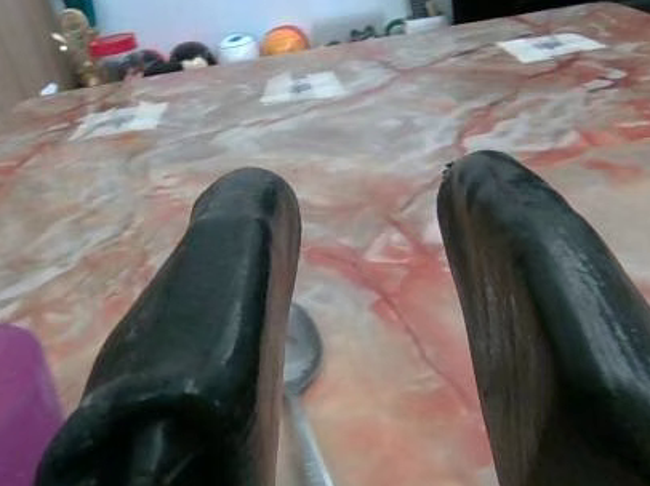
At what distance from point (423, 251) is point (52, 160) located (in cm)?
46.2

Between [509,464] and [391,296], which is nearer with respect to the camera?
[509,464]

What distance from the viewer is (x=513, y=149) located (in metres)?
0.499

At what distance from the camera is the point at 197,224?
0.082 metres

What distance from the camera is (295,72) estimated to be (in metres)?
0.835

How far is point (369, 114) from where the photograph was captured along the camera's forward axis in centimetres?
63.4

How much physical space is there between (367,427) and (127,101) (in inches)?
26.99

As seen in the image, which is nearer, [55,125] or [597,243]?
[597,243]

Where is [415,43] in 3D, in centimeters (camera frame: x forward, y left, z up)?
(86.9, -12.4, 27.3)

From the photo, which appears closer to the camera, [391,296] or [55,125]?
[391,296]

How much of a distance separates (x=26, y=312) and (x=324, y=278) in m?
0.187

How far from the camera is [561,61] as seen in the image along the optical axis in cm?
69.4

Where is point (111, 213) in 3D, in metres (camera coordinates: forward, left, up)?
(0.518, 0.171, 0.024)

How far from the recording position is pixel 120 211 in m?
0.519

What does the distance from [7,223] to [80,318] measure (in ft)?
0.675

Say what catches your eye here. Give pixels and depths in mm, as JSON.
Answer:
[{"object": "spoon", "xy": [303, 350], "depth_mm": 311}]

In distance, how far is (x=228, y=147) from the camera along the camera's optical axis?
2.030ft

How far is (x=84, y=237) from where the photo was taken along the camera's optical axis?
1.598ft
